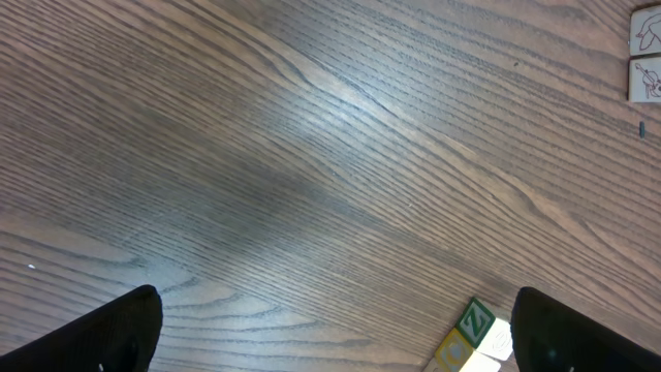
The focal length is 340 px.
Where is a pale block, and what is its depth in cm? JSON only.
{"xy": [646, 66], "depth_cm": 23.3}
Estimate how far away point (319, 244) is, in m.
0.24
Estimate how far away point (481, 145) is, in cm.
24.0
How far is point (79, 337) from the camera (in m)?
0.07
